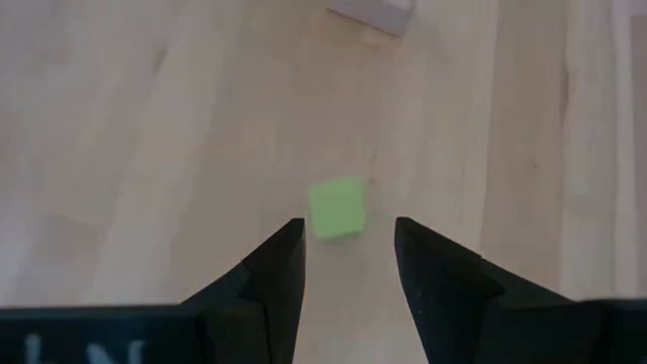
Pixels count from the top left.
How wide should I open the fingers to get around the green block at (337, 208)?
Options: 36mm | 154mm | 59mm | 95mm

36mm

